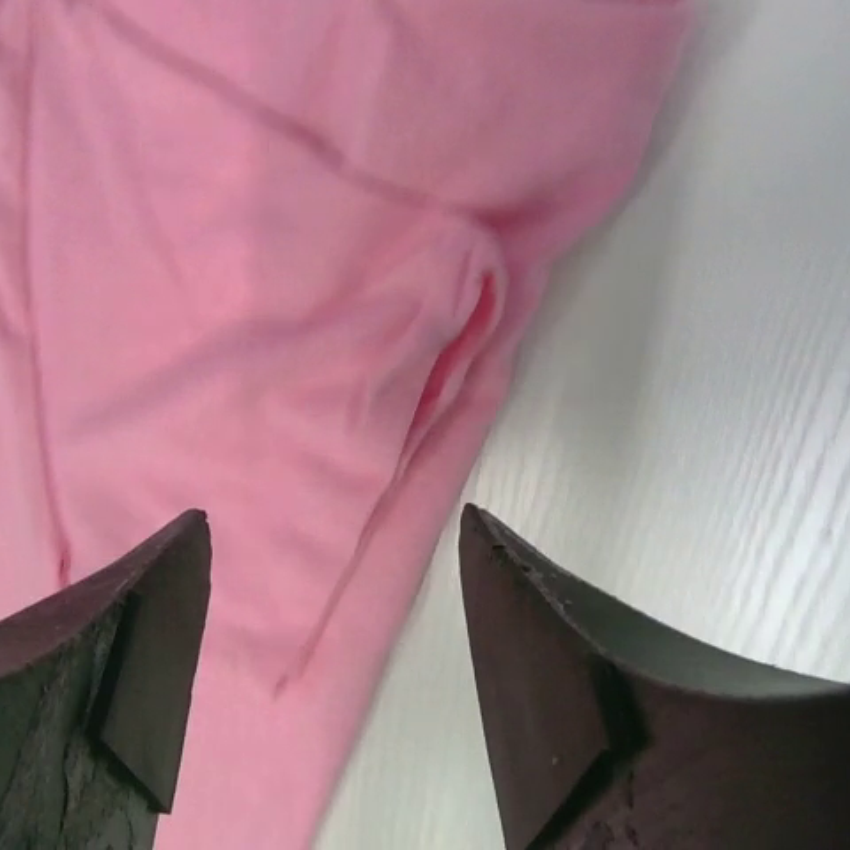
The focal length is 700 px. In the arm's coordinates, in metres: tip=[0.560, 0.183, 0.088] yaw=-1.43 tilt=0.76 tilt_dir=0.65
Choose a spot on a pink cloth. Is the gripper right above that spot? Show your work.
Pink cloth: at (225, 239)
Spot straight below the gripper: (433, 452)
Error right in the picture ≈ -0.071 m
Error up in the picture ≈ 0.062 m
Picture right, in the arm's axes = (cos(yaw), sin(yaw)) = (cos(-1.43), sin(-1.43)) = (0.140, -0.990)
Picture up, in the arm's axes = (-sin(yaw), cos(yaw)) = (0.990, 0.140)
Move = error right × picture right + error up × picture up = -0.071 × (0.140, -0.990) + 0.062 × (0.990, 0.140) = (0.051, 0.079) m
New position = tip + move = (0.560, 0.183) + (0.051, 0.079) = (0.611, 0.262) m
Distance to move = √(0.051² + 0.079²) = 0.094 m
Lined up (within 0.02 m)? 0.094 ≥ 0.02, so no
